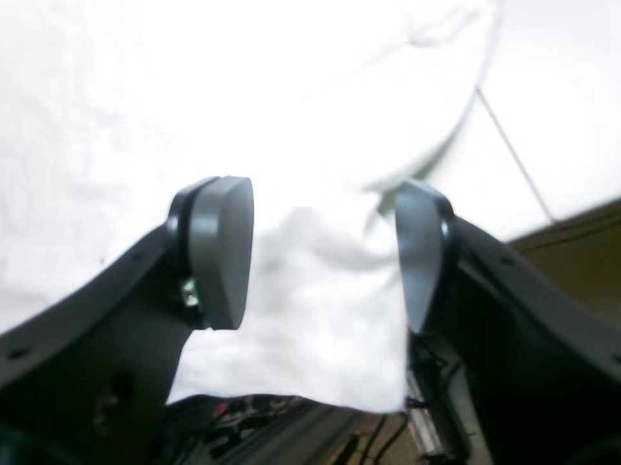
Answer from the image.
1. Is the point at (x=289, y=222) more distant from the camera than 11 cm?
yes
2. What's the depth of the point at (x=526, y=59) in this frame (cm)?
14.2 cm
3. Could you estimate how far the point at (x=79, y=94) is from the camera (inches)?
11.0 in
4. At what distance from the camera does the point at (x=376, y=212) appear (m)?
0.164 m
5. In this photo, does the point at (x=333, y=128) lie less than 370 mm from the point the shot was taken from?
yes
